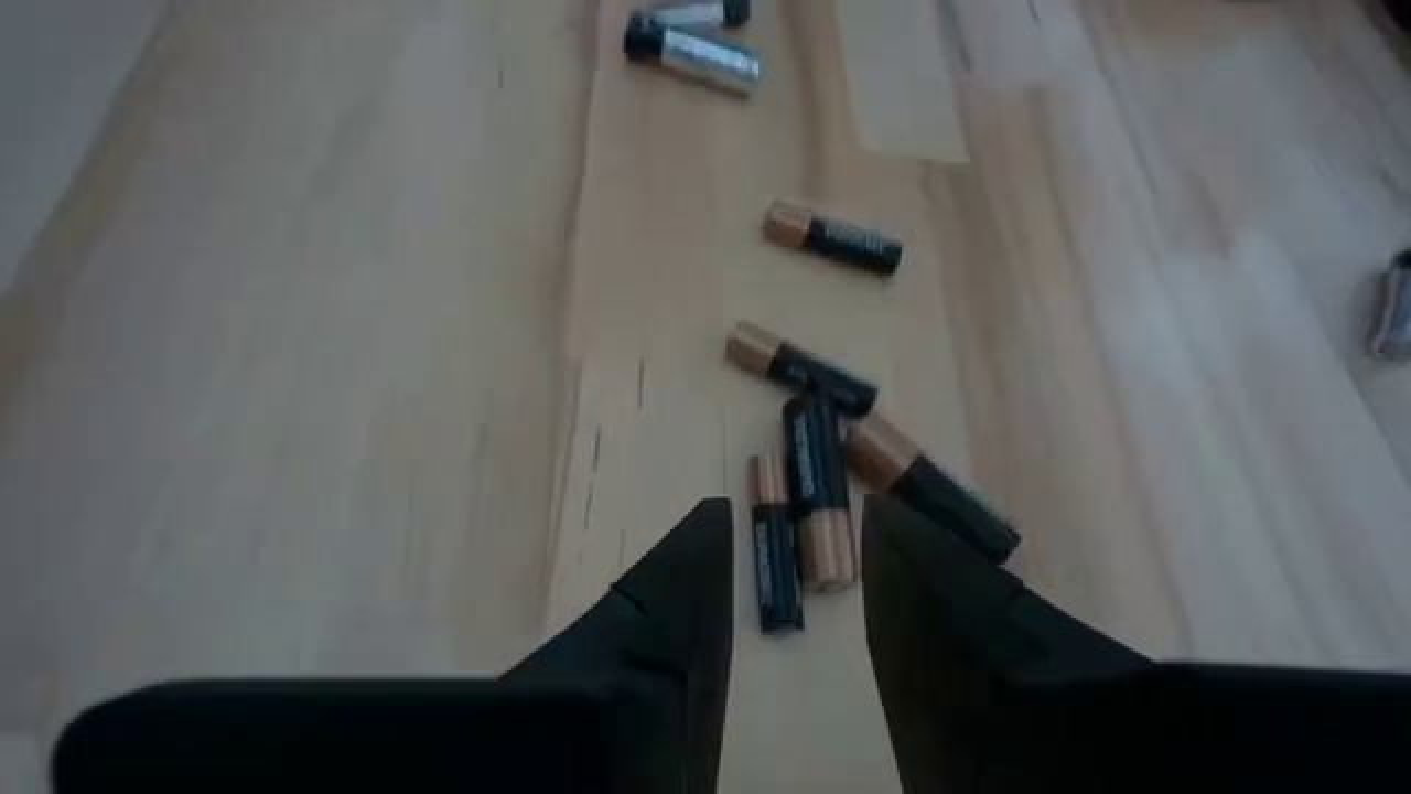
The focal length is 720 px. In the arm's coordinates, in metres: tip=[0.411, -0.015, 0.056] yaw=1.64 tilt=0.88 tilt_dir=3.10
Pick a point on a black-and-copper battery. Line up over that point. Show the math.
Black-and-copper battery: at (777, 548)
Where the gripper would land: (717, 617)
Offset right in the picture ≈ 0.013 m
Offset up in the picture ≈ 0.014 m
Picture right, in the arm's axes = (cos(yaw), sin(yaw)) = (cos(1.64), sin(1.64)) = (-0.069, 0.998)
Picture up, in the arm's axes = (-sin(yaw), cos(yaw)) = (-0.998, -0.069)
Move = offset right · picture right + offset up · picture up = 0.013 · (-0.069, 0.998) + 0.014 · (-0.998, -0.069) = (-0.015, 0.012) m
Goal = tip + move = (0.411, -0.015) + (-0.015, 0.012) = (0.396, -0.003) m
Length of the move = √((-0.015)² + 0.012²) = 0.019 m
Lined up before moving (within 0.02 m)? 0.019 < 0.02, so yes
